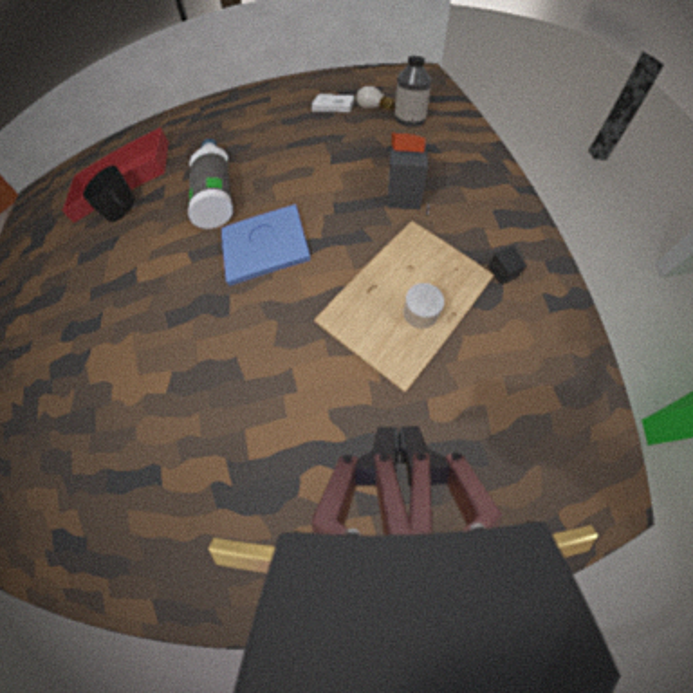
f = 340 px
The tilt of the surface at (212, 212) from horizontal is 90°.
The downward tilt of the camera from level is 70°.
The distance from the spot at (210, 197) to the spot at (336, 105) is 0.360 m.
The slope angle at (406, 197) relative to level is 90°.
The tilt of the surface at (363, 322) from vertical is 90°.
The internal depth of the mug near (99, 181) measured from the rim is 0.082 m.
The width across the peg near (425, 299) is 0.044 m.
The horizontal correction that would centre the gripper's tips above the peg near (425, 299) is 0.173 m.
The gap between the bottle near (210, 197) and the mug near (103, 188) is 0.137 m.
